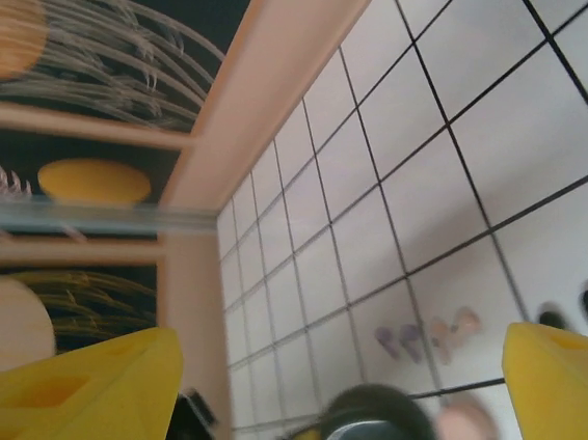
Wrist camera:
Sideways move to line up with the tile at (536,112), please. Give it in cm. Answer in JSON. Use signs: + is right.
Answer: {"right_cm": 14}
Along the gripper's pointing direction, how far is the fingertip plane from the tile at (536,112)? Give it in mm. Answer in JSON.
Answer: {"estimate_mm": 213}
